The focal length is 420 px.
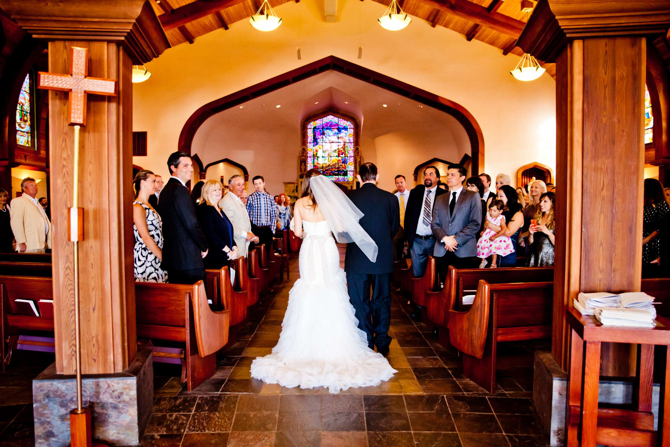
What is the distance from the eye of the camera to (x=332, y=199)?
10.1 ft

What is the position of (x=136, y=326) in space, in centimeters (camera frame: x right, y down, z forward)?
(-128, 66, 271)

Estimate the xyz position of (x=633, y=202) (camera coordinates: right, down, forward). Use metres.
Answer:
(1.44, -0.10, 2.02)

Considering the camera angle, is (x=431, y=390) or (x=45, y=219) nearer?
(x=431, y=390)

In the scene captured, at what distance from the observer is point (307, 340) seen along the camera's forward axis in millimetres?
3021

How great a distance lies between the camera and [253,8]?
8.98 m

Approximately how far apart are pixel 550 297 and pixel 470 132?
7.19 m

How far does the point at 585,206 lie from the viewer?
2053 mm

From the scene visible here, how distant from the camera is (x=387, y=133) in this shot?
13922 mm

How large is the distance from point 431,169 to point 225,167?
994 centimetres

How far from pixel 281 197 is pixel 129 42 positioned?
7878mm

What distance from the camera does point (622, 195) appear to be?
6.66 ft

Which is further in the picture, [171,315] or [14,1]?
[171,315]

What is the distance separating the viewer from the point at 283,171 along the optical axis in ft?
48.4

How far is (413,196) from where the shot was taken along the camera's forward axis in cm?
454

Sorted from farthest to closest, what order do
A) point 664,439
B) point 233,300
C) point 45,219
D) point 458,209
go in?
point 45,219 > point 458,209 > point 233,300 > point 664,439

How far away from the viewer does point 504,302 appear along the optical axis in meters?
2.62

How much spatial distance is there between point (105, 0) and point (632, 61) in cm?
254

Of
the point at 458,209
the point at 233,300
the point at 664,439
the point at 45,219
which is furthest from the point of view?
the point at 45,219

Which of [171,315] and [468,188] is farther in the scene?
[468,188]

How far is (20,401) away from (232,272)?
5.53 ft

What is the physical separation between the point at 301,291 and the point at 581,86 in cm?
218

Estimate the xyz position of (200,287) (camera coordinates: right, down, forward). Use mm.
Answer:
(-815, 388, 2535)
